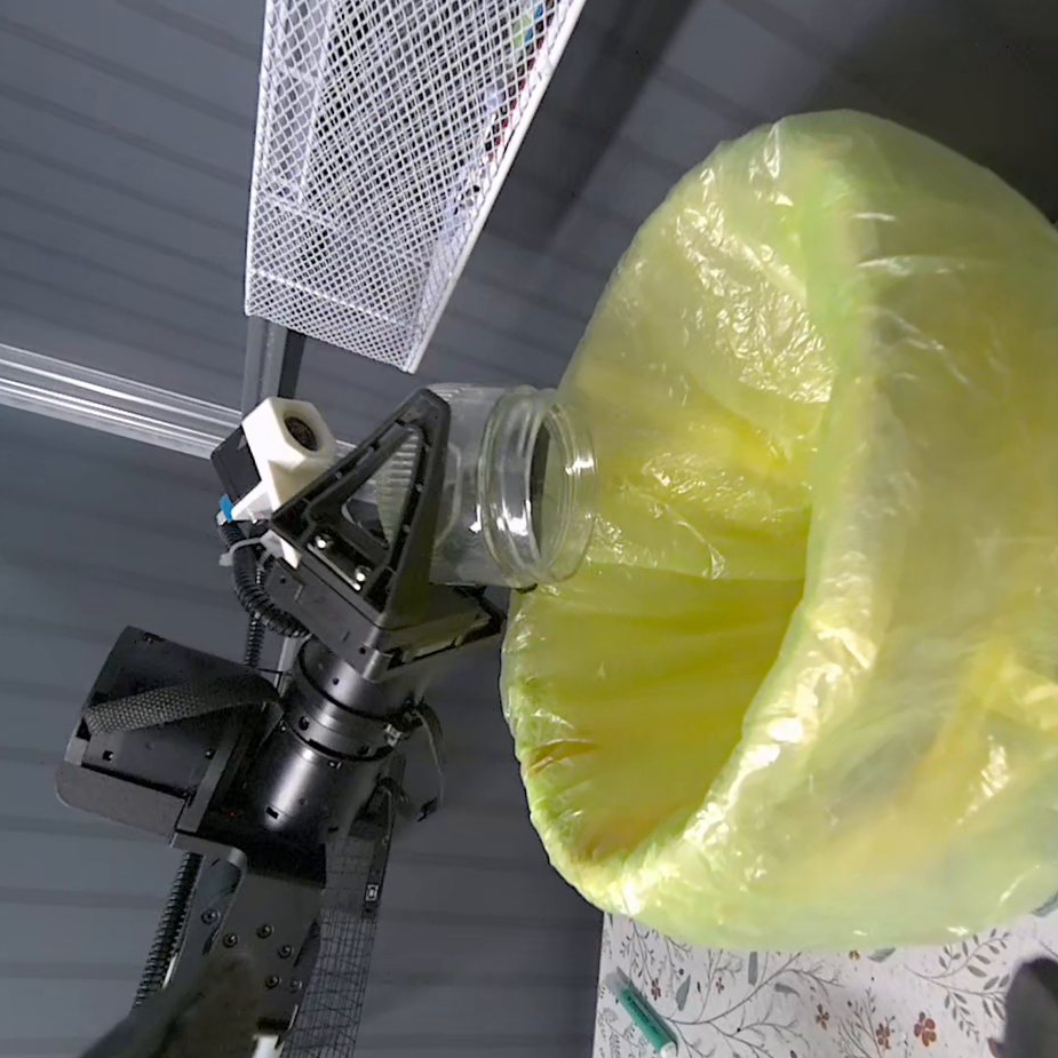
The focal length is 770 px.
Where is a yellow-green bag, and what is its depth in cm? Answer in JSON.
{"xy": [953, 459], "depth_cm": 17.7}
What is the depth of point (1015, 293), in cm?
18.3
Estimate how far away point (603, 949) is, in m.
0.90
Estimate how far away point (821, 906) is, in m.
0.22
